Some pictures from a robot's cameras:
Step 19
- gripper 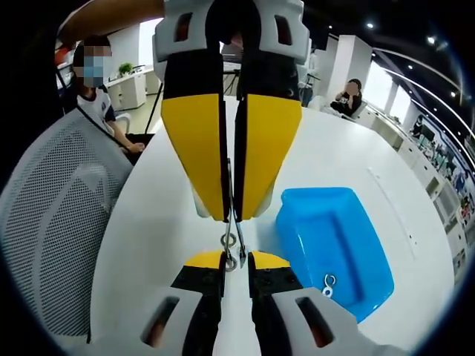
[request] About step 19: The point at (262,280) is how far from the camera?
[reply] 68 millimeters
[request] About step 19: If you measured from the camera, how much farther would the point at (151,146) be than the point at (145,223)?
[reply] 121 millimeters
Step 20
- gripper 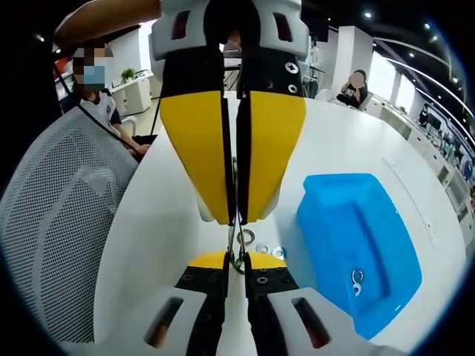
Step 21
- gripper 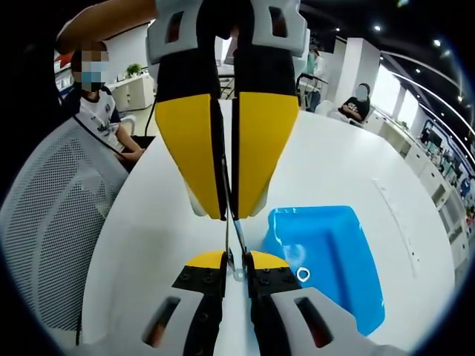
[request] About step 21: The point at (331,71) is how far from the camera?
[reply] 2713 millimeters
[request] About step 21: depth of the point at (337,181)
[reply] 284 millimeters
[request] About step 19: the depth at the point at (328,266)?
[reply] 153 millimeters
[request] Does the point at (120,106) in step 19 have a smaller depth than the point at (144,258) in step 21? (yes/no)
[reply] No
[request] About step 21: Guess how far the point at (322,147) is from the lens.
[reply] 382 millimeters
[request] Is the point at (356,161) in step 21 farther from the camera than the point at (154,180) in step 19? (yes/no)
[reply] Yes
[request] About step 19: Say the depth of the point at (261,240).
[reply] 179 millimeters
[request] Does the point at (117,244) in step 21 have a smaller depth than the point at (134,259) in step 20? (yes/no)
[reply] No
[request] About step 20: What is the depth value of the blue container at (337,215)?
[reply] 169 millimeters
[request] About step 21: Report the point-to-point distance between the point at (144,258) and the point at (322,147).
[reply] 455 millimeters
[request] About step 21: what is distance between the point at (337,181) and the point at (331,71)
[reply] 4271 millimeters
